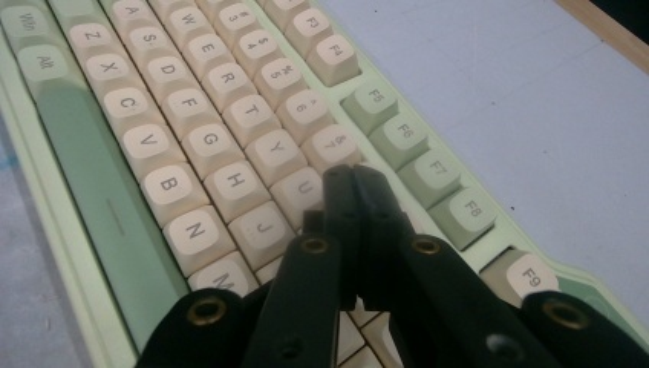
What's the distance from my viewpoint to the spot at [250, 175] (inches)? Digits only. 4.6
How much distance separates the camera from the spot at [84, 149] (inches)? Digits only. 4.4
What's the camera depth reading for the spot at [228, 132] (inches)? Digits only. 4.9
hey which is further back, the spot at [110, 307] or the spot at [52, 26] spot at [52, 26]
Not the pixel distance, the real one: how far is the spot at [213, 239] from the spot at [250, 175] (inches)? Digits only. 1.0
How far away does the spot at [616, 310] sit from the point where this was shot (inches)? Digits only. 4.6
